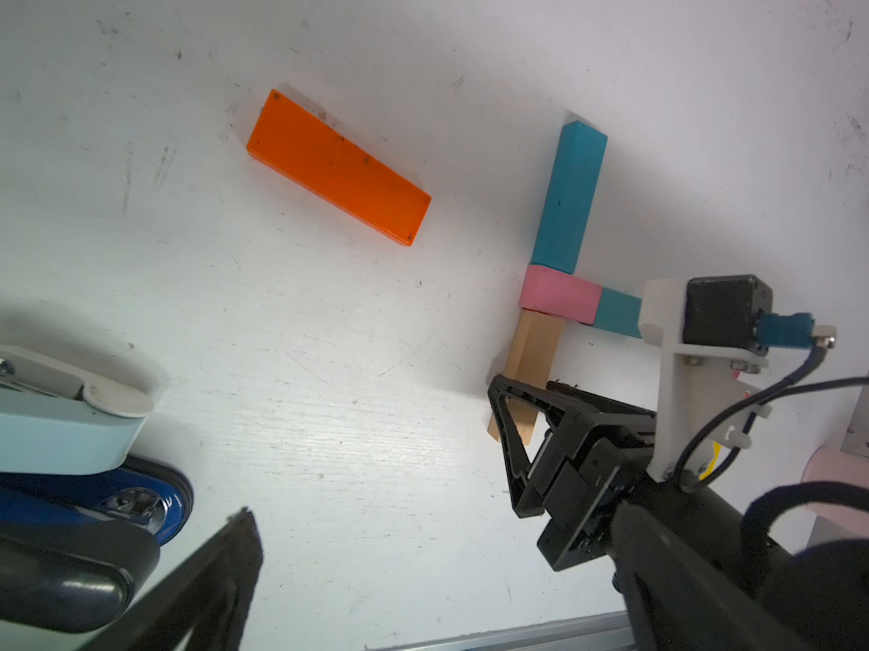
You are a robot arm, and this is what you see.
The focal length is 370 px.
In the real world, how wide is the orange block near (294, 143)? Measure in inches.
Approximately 1.2 in.
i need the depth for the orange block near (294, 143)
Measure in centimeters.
The orange block near (294, 143) sits about 17.3 cm away.
